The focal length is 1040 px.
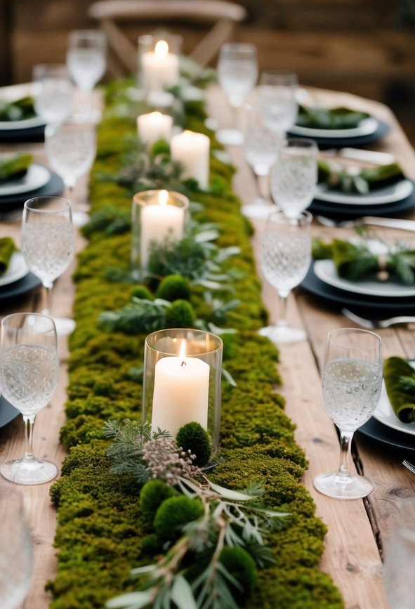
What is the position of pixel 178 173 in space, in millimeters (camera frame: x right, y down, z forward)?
(-60, -272, 2169)

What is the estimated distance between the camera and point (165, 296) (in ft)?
5.40

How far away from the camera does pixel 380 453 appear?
1.39m

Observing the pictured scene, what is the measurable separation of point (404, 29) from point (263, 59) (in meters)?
0.63

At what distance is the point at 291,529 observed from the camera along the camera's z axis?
1159 millimetres

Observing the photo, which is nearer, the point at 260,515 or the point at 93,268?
the point at 260,515

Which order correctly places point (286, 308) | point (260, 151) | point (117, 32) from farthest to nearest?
point (117, 32)
point (260, 151)
point (286, 308)

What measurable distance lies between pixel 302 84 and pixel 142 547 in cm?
385

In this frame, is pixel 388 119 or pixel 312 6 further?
pixel 312 6

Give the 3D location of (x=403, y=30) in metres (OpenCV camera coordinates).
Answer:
(0.86, -1.21, 4.63)

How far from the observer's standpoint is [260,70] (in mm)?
4712

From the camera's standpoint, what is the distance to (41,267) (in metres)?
1.63

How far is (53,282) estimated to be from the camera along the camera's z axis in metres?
1.90

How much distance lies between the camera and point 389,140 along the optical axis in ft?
9.27

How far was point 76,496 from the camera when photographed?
119 centimetres

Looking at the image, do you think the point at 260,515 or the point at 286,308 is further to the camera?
the point at 286,308

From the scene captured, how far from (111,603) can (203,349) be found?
0.42m

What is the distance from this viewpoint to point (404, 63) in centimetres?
468

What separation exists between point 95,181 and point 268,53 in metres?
2.48

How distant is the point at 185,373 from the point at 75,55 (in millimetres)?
1835

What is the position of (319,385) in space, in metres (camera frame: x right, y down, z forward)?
(0.17, 0.12, 1.56)

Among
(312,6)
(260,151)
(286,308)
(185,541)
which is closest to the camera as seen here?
(185,541)

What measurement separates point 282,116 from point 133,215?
0.76m
